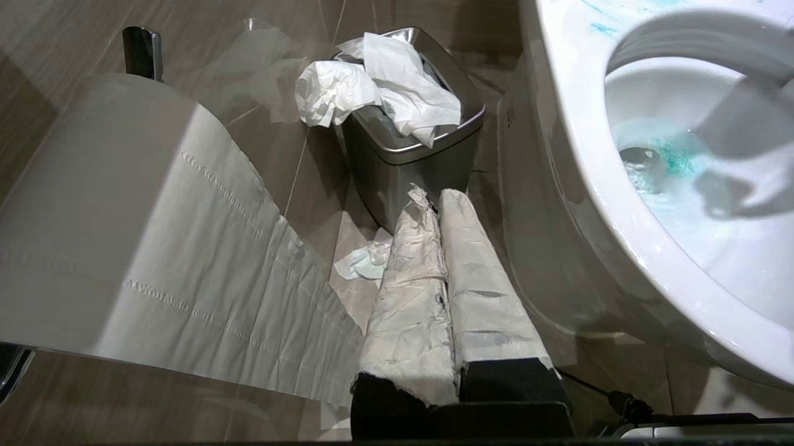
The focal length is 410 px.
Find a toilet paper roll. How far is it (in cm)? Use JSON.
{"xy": [124, 217], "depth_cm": 12.7}
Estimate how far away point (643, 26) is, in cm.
44.4
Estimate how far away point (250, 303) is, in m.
0.203
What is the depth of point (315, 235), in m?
0.647
